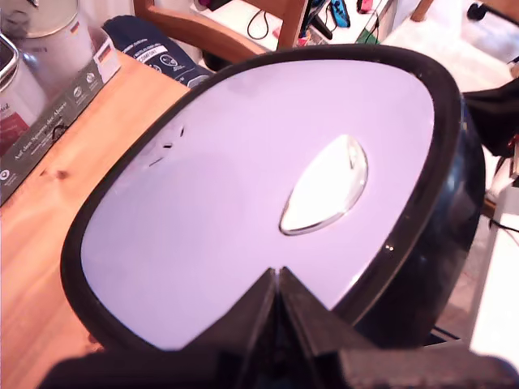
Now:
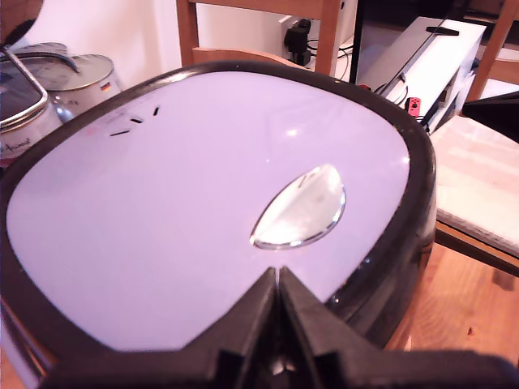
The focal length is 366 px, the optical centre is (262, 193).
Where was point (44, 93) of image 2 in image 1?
[15, 50]
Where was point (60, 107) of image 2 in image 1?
[26, 53]
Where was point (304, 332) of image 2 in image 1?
on the gripper
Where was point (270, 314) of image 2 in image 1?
on the gripper
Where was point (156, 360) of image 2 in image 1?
on the gripper
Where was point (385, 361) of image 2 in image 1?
on the gripper
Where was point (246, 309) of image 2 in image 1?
on the gripper
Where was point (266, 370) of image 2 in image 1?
on the gripper
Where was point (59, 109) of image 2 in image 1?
[26, 56]
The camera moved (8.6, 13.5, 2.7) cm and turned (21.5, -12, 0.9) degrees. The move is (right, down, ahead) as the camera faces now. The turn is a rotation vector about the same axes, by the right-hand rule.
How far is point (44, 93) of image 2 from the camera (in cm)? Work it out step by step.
Same point in image 1: (15, 50)
Lens distortion: small
Without the rotation = (15, 50) rotated by (-21.5, 12, -0.9) degrees = (125, 204)
Shift in y = 204 − 93 = 111 px
Pixels from centre = 204 − 193 = 11 px
Depth = (focal length × move down − pixels from centre × move ahead) / shift = (366 × 13.5 − 11 × 2.7) / 111 = (4941 − 29.7) / 111 = 4911.3 / 111 = 44.2 cm
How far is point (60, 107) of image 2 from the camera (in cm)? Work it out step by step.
Same point in image 1: (26, 53)
Lens distortion: small
Without the rotation = (26, 53) rotated by (-21.5, 12, -0.9) degrees = (133, 206)
Shift in y = 206 − 107 = 99 px
Pixels from centre = 206 − 193 = 13 px
Depth = (focal length × move down − pixels from centre × move ahead) / shift = (366 × 13.5 − 13 × 2.7) / 99 = (4941 − 35.1) / 99 = 4905.9 / 99 = 49.6 cm
